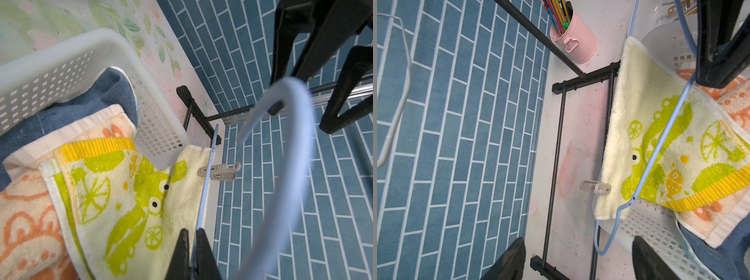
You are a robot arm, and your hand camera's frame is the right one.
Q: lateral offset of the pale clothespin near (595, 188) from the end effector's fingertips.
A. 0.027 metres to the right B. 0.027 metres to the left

A

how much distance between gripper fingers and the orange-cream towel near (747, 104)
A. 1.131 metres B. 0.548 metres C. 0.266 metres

C

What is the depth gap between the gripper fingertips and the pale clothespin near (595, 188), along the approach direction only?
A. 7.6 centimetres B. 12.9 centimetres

B

